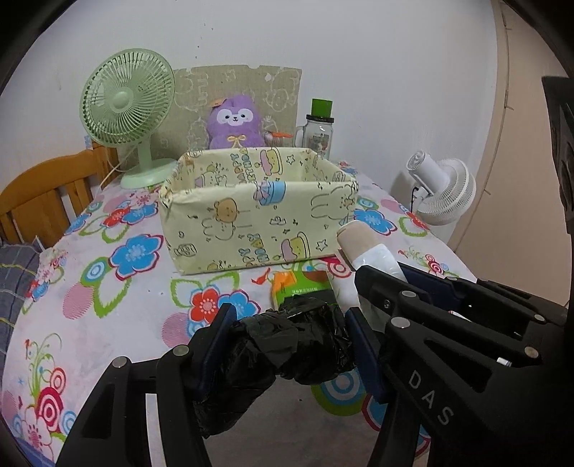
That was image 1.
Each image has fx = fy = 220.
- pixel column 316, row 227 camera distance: 23.1 cm
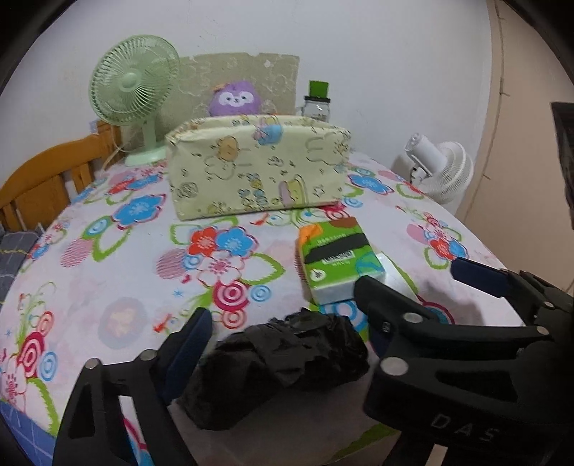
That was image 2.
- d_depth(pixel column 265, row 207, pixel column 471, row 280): 12.1 cm
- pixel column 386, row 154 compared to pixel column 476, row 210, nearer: pixel column 386, row 154
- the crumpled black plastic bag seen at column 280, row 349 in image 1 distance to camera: 8.0 cm
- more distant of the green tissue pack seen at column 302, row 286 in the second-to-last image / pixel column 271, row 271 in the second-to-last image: pixel column 271, row 271 in the second-to-last image
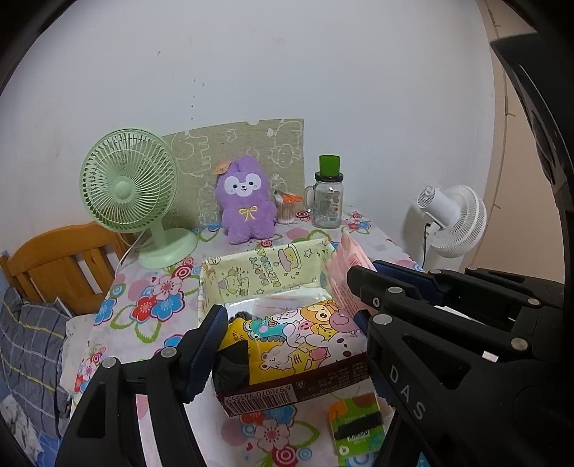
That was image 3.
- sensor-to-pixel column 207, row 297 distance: 26.9 cm
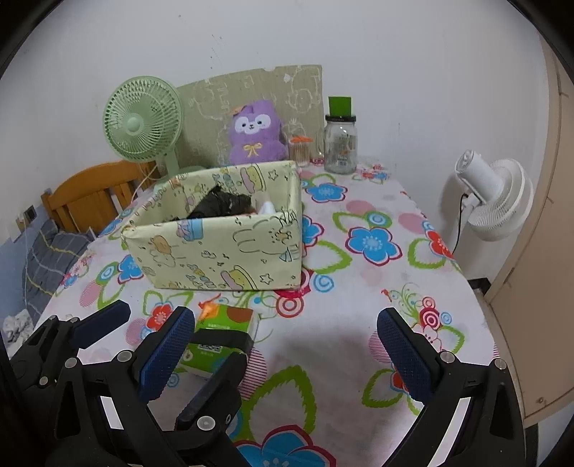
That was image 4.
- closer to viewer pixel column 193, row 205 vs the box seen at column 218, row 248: the box seen at column 218, row 248
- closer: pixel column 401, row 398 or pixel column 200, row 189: pixel column 401, row 398
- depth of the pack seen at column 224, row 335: 18.0 cm
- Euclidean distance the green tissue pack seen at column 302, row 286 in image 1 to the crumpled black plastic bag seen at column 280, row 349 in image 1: 12.1 cm
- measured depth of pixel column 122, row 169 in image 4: 61.1 cm
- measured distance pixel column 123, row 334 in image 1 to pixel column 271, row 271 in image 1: 17.5 cm
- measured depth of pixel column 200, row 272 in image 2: 17.3 cm
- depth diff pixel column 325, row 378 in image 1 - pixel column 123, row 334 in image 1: -6.4 cm
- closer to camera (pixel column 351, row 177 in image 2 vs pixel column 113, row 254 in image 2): pixel column 113, row 254 in image 2
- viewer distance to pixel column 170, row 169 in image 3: 35.7 cm
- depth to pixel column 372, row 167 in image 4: 52.5 cm
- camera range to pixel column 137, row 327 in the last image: 21.1 cm
